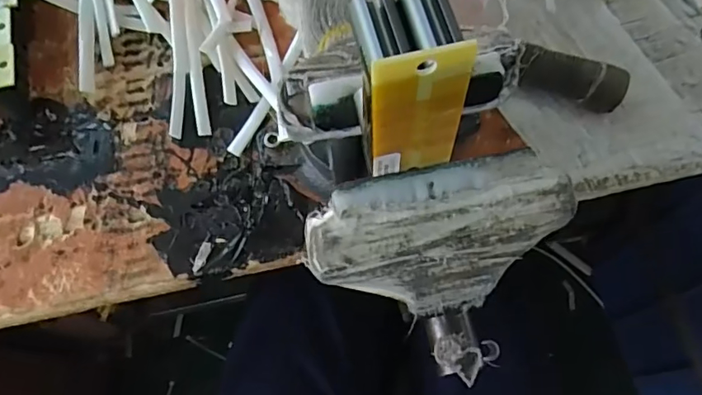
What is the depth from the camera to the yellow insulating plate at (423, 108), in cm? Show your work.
Opposite edges: (422, 49), (422, 167)
True size across the line of sight ≈ 3.9 cm
Size in pixels = 167 − 49 = 118 px
Focal length ≈ 530 px
Distance = focal length × true size ÷ size in pixels = 530 × 3.9 ÷ 118 = 17.5 cm
